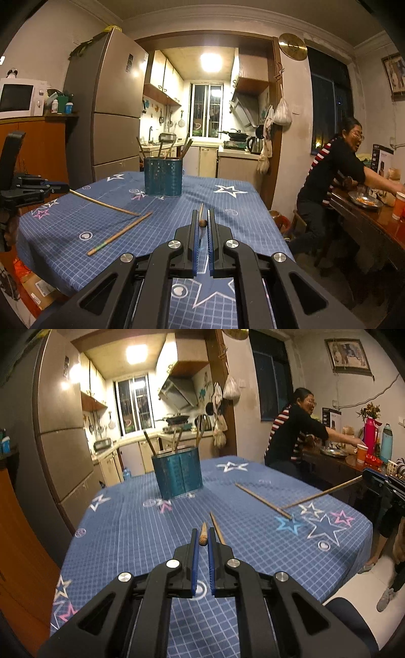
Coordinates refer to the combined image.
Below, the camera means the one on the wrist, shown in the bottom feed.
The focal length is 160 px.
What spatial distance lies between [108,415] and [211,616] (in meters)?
3.52

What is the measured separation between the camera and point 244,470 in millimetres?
610

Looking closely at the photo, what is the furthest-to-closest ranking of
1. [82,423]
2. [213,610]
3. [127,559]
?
[82,423], [127,559], [213,610]

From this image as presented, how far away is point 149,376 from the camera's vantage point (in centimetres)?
243.4

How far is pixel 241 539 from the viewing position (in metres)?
0.29

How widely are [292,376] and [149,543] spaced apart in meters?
2.55

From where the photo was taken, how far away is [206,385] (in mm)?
1527

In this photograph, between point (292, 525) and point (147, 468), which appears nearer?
point (292, 525)

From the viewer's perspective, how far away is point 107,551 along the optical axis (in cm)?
28.8

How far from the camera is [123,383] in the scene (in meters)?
2.33

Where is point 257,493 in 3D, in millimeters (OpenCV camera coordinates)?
(158, -9, 435)

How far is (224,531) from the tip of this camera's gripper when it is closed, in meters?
0.19

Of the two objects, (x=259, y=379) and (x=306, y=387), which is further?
(x=306, y=387)

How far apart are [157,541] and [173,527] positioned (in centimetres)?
5.4

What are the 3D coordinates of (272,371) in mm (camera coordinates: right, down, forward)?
(855, -1554, 1317)

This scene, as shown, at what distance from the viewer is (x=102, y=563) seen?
0.25 m

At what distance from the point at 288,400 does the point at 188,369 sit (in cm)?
138.6

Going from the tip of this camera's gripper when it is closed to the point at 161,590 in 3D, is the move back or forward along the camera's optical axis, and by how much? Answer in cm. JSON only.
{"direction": "back", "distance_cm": 7.7}

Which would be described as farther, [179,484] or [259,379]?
[259,379]

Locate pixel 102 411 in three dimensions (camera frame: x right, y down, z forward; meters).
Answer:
(-2.080, -1.736, 2.328)

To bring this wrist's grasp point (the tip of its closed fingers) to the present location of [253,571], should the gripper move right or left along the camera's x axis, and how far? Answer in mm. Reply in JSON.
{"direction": "right", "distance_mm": 24}

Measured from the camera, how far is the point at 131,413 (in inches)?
108.50

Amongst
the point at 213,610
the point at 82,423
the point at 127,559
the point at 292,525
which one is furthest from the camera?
the point at 82,423

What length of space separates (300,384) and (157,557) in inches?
99.44

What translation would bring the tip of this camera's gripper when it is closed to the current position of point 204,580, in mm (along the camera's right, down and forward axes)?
(1, 97, 89)

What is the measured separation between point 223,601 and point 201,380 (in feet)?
7.17

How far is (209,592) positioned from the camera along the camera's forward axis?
196 mm
